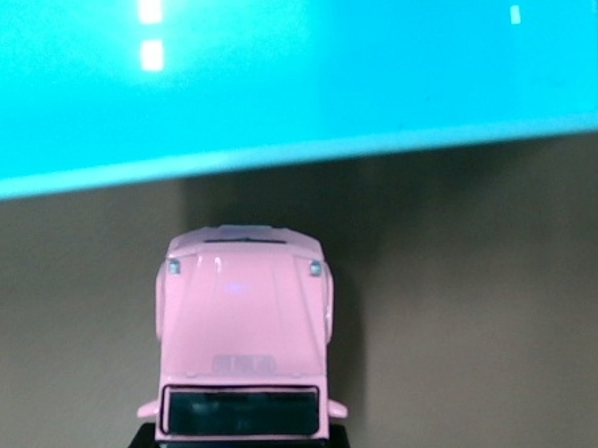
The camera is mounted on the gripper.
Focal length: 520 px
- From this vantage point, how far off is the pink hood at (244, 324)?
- The pink hood at (244, 324) sits about 152mm away.
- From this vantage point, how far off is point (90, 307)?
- Point (90, 307) sits about 213mm away.
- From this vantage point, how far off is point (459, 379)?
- Point (459, 379) sits about 216mm away.
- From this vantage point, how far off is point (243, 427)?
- Point (243, 427) sits about 140mm away.
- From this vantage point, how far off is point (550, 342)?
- Point (550, 342) sits about 216mm away.
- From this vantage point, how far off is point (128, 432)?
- Point (128, 432) sits about 215mm away.
